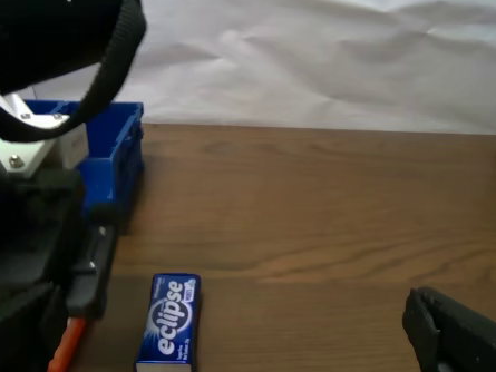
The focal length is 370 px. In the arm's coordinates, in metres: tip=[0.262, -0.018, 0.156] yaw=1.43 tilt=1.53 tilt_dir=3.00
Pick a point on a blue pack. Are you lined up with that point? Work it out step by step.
Blue pack: pixel (167, 350)
Going straight down, the gripper lands: below the image
Offset right in the image ~ -0.042 m
Offset up in the image ~ 0.074 m
Image right, in the arm's axes = (cos(yaw), sin(yaw)) = (cos(1.43), sin(1.43)) = (0.140, 0.990)
Image up, in the arm's axes = (-sin(yaw), cos(yaw)) = (-0.990, 0.140)
Move = offset right * image right + offset up * image up = -0.042 * (0.140, 0.990) + 0.074 * (-0.990, 0.140) = (-0.079, -0.031) m
Target = tip + move = (0.262, -0.018) + (-0.079, -0.031) = (0.183, -0.049) m
Length of the move = sqrt((-0.079)**2 + (-0.031)**2) = 0.085 m
Lined up (within 0.02 m)? 0.085 >= 0.02, so no
